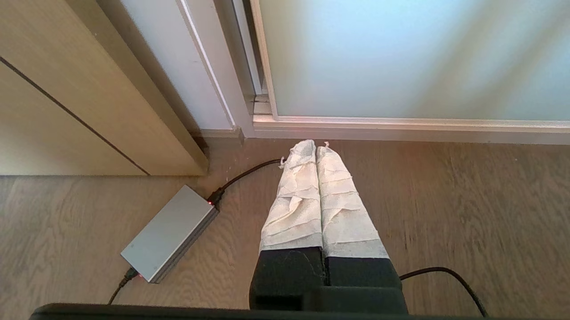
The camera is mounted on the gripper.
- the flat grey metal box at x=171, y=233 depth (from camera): 26.4 inches
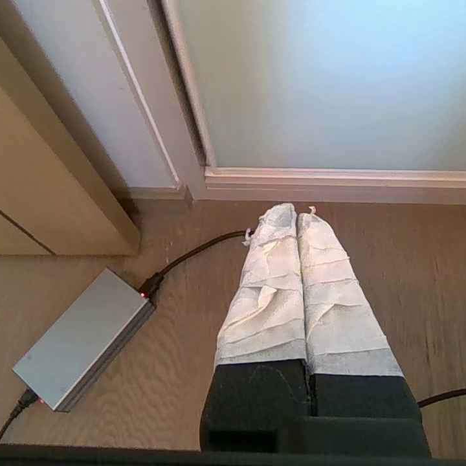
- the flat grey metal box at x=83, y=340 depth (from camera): 26.3 inches
